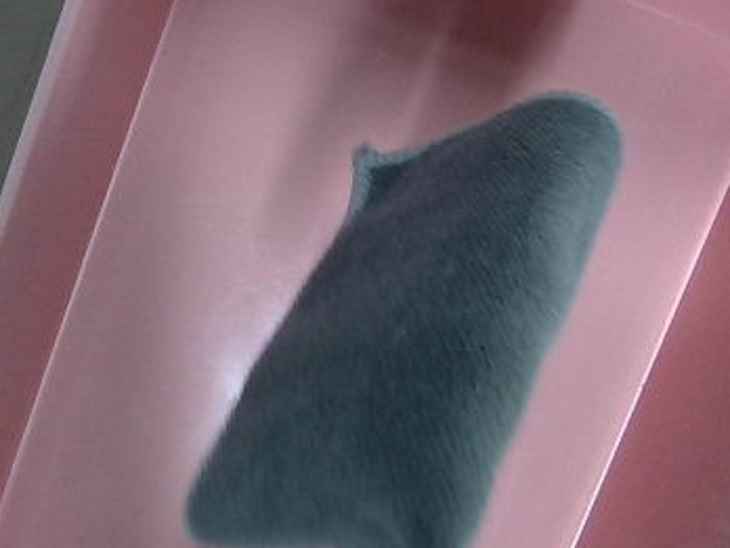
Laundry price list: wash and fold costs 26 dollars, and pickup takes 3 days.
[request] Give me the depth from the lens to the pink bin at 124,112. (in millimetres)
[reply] About 341 millimetres.
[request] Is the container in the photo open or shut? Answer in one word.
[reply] Open
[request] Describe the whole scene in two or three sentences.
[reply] A dark grey-green piece of fabric lies at an angle inside a pink, smooth-sided container. One small corner of the fabric sticks up along its upper left edge. There is a bright reflection on the pink surface beside it, and a bit of dark grey shows in the top left corner.
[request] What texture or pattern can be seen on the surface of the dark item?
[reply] Fine, ribbed lines
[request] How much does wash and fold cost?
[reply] Wash and fold costs 26 dollars.
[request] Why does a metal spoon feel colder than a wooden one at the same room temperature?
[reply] Metal conducts heat away from your hand faster than wood does.
